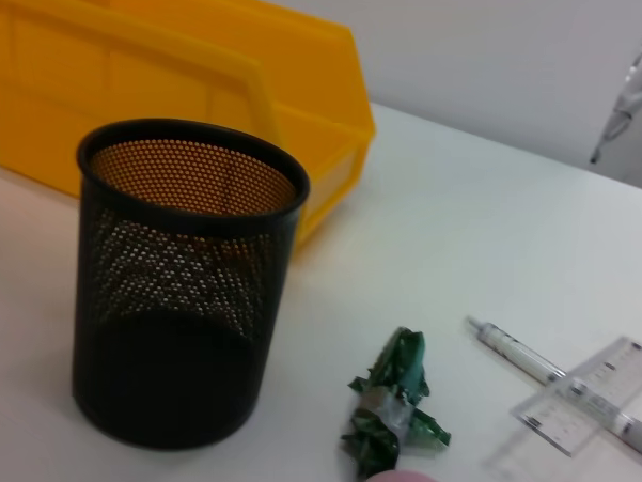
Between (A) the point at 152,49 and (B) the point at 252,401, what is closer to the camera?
(B) the point at 252,401

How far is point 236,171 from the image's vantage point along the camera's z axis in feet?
0.89

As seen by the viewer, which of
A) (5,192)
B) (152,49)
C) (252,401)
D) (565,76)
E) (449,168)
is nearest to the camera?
(252,401)

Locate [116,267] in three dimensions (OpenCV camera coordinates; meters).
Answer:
(-0.068, 0.009, 0.217)

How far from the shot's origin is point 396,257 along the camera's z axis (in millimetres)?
426

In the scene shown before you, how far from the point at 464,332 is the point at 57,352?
21.2cm

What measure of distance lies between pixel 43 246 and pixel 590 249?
1.273ft

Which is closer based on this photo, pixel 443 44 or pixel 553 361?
pixel 553 361

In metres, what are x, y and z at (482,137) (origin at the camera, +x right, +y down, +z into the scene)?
(0.178, -0.114, 0.725)

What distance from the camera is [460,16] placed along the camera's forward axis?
0.68 m

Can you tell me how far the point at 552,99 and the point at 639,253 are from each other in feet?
0.76

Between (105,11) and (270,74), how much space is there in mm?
136

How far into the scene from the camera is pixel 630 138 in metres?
2.24

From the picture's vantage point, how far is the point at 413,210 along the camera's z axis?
0.50 meters

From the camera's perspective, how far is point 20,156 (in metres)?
0.40

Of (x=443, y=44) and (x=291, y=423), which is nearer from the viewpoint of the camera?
(x=291, y=423)

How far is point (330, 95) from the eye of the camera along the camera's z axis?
0.43 m

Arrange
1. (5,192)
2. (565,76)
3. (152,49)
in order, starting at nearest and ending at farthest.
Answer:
(152,49) → (5,192) → (565,76)

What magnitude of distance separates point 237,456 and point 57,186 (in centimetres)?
22.4

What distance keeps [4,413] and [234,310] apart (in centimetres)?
10.1

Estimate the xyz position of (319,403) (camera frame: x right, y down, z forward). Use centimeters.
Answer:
(-0.1, 7.3, 29.1)

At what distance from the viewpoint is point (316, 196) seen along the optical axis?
14.38 inches

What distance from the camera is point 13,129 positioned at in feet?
1.27
